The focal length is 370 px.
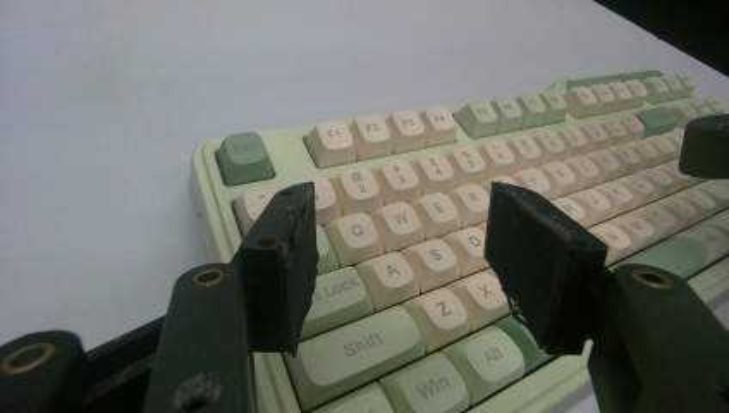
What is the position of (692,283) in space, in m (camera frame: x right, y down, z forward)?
(0.145, 0.034, 0.164)

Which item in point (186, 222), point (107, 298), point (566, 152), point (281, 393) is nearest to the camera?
point (281, 393)

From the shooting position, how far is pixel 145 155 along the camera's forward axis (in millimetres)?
183

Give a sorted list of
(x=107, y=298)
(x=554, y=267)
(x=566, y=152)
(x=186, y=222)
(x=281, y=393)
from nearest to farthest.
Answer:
(x=554, y=267), (x=281, y=393), (x=107, y=298), (x=186, y=222), (x=566, y=152)

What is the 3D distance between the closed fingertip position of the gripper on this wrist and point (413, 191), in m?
0.045

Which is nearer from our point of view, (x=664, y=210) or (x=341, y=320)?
(x=341, y=320)

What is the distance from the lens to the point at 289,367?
0.108 metres

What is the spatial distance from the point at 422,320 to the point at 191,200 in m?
0.117

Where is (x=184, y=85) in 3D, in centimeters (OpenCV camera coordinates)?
(-10.9, -7.4, 22.5)

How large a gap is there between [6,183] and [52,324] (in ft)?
0.248

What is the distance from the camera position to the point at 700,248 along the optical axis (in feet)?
0.561

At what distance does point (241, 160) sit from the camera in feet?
0.458

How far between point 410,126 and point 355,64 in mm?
130

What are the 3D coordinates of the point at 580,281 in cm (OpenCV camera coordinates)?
(4.0, 1.4, 6.9)

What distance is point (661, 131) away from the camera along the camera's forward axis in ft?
0.769

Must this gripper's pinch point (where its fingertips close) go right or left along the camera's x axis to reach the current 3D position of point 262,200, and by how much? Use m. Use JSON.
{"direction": "left", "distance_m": 0.046}

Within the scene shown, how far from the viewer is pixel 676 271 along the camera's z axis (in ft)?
0.529

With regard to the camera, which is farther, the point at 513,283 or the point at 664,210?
the point at 664,210

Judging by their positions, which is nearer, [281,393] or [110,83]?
[281,393]

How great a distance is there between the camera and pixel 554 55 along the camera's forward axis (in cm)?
36.8

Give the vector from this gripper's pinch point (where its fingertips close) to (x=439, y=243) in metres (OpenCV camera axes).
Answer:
(0.018, 0.012, 0.029)

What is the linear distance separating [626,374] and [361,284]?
7.5 cm

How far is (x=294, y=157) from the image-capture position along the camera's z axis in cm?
15.8

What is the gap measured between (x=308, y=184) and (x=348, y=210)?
0.154ft

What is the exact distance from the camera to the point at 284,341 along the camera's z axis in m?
0.073

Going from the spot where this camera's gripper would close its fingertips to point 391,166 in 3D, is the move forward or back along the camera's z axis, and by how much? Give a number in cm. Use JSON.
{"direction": "forward", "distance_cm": 4.5}

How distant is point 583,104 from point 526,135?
0.210ft
